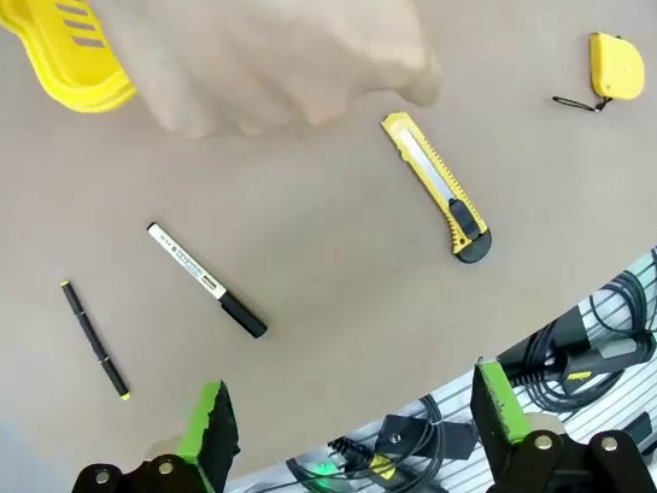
Question: closer one? the thin black pen seen at (x=94, y=338) / the tape measure seen at (x=616, y=65)
Answer: the tape measure

Question: closer one? point (x=644, y=118) / point (x=614, y=383)
Answer: point (x=644, y=118)

Question: closer one? point (x=345, y=174) / point (x=70, y=50)
Answer: point (x=70, y=50)

